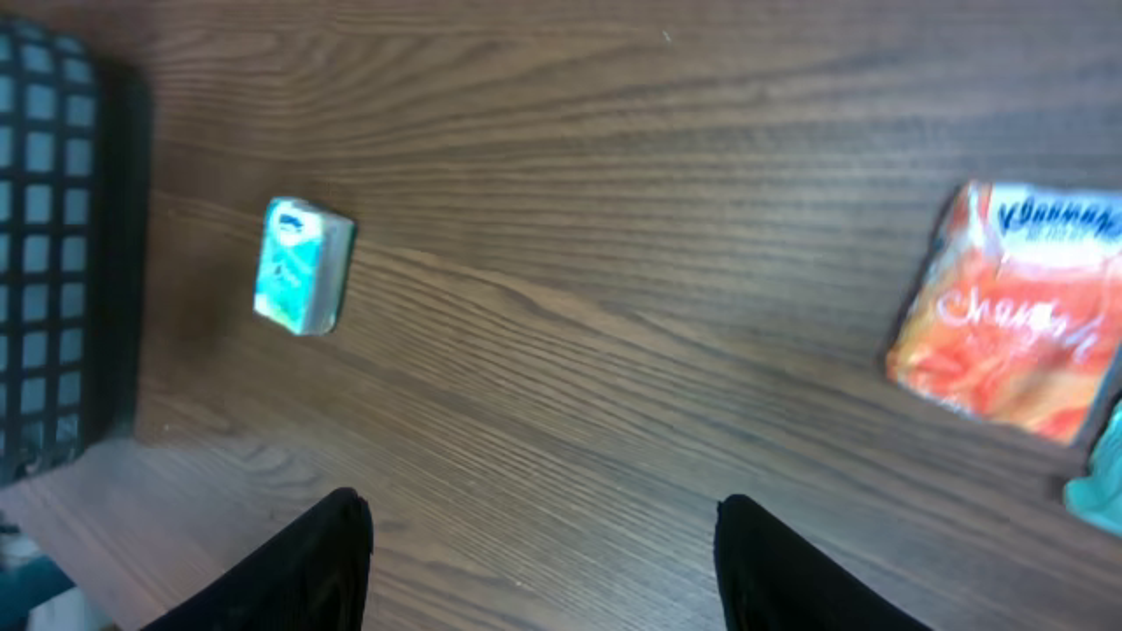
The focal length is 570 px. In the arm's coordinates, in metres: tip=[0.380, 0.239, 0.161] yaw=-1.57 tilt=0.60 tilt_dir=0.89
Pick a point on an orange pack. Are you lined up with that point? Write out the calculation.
Orange pack: pixel (1010, 333)
Spot straight below the gripper: (742, 371)
Error right in the picture ≈ 0.086 m
Error up in the picture ≈ 0.023 m
Picture right, in the arm's axes = (cos(yaw), sin(yaw)) = (cos(-1.57), sin(-1.57)) = (0.001, -1.000)
Picture up, in the arm's axes = (-sin(yaw), cos(yaw)) = (1.000, 0.001)
Move = error right · picture right + error up · picture up = 0.086 · (0.001, -1.000) + 0.023 · (1.000, 0.001) = (0.023, -0.086) m
New position = tip + move = (0.380, 0.239) + (0.023, -0.086) = (0.403, 0.153) m
Length of the move = √(0.023² + (-0.086)²) = 0.089 m
Lined up (within 0.02 m)? 0.089 ≥ 0.02, so no
